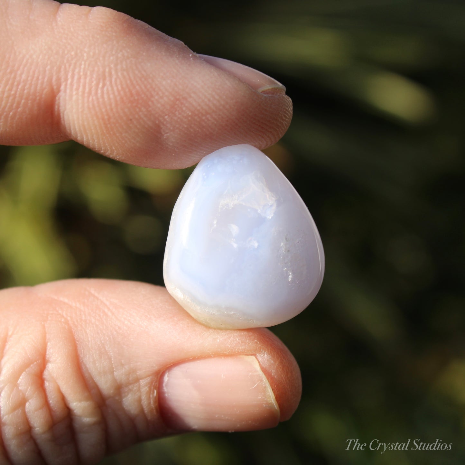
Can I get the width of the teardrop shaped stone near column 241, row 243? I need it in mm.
Something like 20 mm.
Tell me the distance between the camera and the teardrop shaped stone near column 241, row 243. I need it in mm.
Depth: 92 mm.
